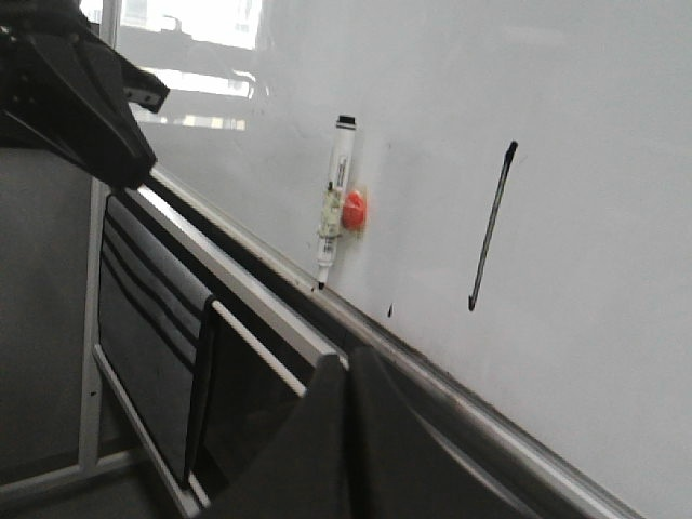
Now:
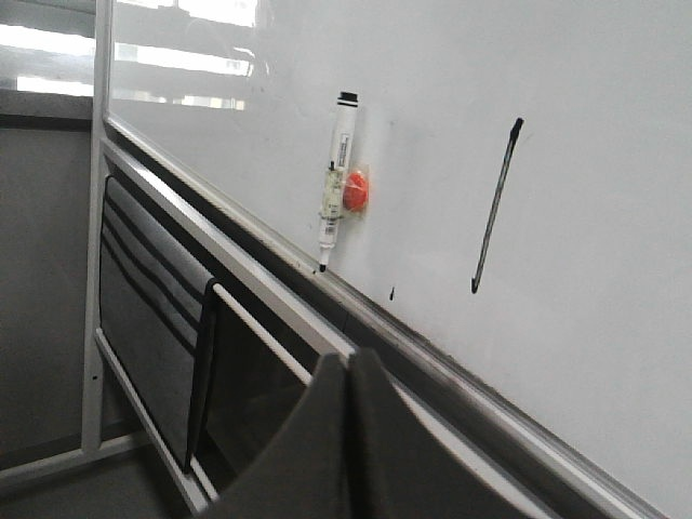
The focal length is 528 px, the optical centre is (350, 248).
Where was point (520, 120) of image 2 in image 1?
[514, 143]
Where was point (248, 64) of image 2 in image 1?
[248, 86]
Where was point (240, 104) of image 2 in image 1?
[241, 124]
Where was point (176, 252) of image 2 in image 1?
[176, 269]
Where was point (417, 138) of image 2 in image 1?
[414, 160]
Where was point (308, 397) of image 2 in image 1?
on the gripper
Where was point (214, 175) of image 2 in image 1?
[215, 194]
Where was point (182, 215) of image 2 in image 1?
[182, 233]
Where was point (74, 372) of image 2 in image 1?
[71, 389]
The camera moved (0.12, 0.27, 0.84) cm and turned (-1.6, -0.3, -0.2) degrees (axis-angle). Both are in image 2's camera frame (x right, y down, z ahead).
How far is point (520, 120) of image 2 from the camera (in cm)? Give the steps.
Same point in image 1: (514, 143)
Lens distortion: small
Corrected for the turn = (514, 143) rotated by (1.6, 0.3, 0.2) degrees = (518, 128)
Disparity in y = 128 - 120 = 8 px, too small to triangulate
Depth by eye ≈ 29.1 cm
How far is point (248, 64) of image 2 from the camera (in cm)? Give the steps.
Same point in image 1: (248, 86)
Lens distortion: small
Corrected for the turn = (248, 86) rotated by (1.6, 0.3, 0.2) degrees = (251, 70)
Disparity in y = 70 - 64 = 6 px, too small to triangulate
Depth by eye ≈ 50.7 cm
